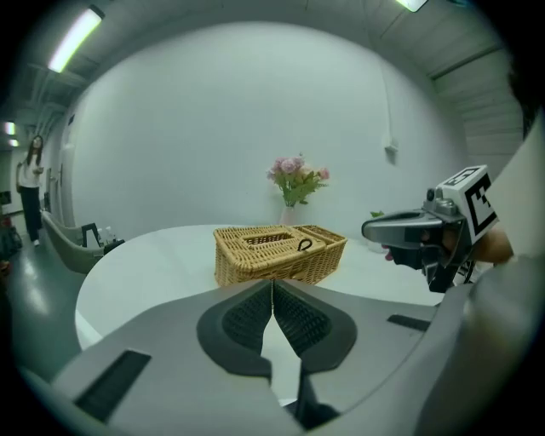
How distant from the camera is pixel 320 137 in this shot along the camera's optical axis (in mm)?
552

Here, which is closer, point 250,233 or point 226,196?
point 250,233

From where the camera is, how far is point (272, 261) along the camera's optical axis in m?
0.16

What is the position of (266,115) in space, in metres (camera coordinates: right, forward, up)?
(-0.026, 0.522, 0.489)

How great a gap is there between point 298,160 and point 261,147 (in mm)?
266

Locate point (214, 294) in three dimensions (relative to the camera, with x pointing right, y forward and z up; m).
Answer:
(-0.040, 0.076, -0.053)

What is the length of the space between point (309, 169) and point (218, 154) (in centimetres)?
43.2

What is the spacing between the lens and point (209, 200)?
1.978 feet

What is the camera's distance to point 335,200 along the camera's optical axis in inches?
24.56

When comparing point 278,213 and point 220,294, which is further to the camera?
point 278,213

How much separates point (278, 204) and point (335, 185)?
31.0 cm

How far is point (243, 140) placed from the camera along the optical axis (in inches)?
21.55

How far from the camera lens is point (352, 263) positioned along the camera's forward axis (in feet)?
1.24

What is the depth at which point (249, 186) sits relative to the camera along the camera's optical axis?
597mm

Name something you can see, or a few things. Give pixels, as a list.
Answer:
- box (277,253)

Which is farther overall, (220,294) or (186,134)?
(186,134)

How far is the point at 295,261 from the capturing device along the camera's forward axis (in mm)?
187

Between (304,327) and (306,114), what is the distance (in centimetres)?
75.1
